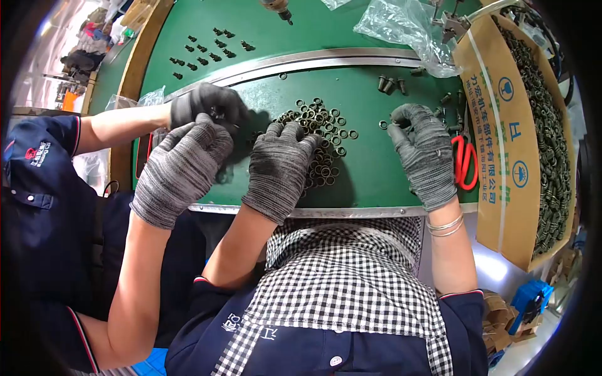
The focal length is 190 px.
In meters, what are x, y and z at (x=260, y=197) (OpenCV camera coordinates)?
(-0.045, 0.017, 0.230)

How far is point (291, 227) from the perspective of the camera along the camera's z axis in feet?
1.412

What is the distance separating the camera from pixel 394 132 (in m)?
0.229

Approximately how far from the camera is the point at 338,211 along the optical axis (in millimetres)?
305

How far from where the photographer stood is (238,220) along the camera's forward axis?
24.0cm

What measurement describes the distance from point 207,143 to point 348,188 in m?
0.218

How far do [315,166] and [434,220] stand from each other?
0.198 meters

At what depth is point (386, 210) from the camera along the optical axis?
284mm

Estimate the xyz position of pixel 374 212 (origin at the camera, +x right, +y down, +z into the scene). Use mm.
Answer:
(122, 46, 289)

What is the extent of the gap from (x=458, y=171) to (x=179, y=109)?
46.1 centimetres

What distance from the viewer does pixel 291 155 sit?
229mm

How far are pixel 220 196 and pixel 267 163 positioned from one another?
0.182 metres

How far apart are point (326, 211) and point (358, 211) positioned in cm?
5.2

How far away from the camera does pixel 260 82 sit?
338mm

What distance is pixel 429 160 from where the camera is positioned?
18.2 centimetres

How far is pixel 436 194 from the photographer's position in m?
0.186

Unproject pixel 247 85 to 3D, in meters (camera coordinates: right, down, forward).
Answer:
(-0.101, -0.197, 0.345)
